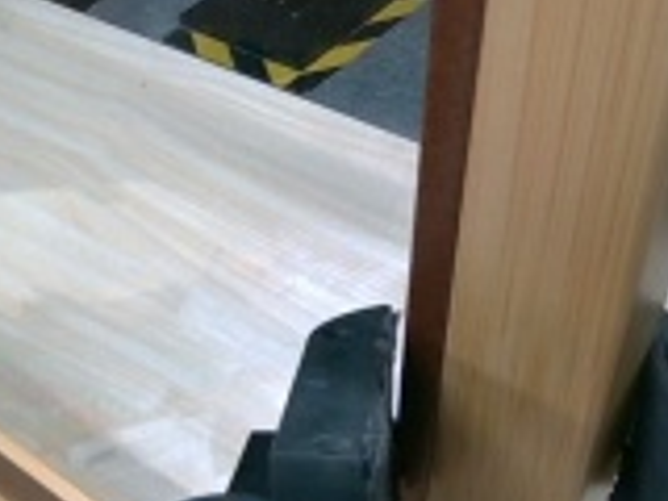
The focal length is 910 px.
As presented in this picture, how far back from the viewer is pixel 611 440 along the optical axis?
0.082 m

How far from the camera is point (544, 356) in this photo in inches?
2.89

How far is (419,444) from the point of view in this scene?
0.088 metres

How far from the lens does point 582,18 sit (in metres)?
0.059

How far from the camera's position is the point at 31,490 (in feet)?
0.676

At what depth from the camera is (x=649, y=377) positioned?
3.19 inches

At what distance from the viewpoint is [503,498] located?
85 millimetres
